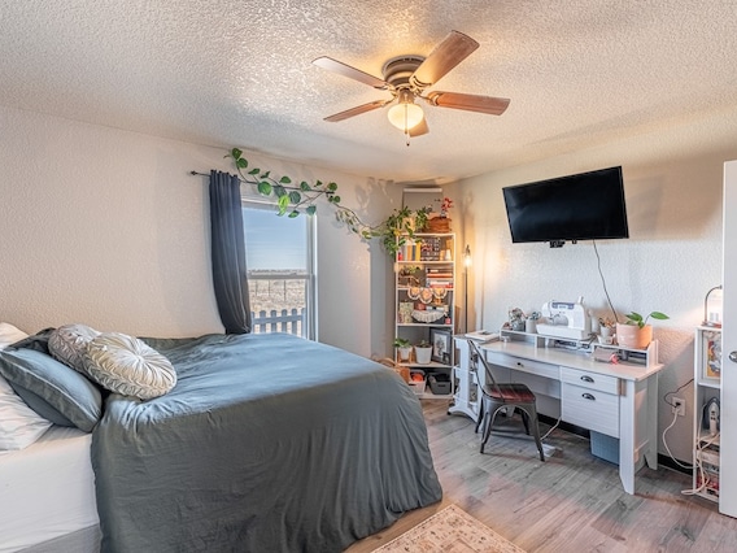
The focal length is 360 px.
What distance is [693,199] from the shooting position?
2.48m

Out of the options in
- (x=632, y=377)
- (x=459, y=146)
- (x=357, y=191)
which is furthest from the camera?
(x=357, y=191)

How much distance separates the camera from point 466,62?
1738 mm

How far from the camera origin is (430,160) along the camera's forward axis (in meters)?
3.29

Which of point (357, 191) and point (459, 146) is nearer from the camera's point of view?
point (459, 146)

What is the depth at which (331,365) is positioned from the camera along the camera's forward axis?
204 centimetres

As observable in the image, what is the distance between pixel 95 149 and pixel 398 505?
3027 mm

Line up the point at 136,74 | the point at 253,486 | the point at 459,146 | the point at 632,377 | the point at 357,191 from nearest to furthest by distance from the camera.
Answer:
the point at 253,486, the point at 136,74, the point at 632,377, the point at 459,146, the point at 357,191

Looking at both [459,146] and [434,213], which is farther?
[434,213]

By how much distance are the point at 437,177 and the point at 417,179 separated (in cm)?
25

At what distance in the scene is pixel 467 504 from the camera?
208cm

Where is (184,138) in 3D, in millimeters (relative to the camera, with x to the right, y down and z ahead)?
(-1431, -1075, 2732)

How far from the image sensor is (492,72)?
1815 millimetres

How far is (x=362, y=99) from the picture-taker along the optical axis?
6.92 ft

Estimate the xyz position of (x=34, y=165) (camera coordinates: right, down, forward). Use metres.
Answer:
(-2.18, -0.72, 2.26)

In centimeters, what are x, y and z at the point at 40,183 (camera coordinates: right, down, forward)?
(-216, -61, 228)

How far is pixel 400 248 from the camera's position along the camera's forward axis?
3.87 metres

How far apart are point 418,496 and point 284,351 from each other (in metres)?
1.17

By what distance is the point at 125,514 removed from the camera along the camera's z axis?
1211mm

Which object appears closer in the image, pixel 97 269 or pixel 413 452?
pixel 413 452

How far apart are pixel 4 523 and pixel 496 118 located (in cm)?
298

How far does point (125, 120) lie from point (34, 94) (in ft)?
1.52

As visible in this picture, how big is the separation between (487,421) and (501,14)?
2546 millimetres
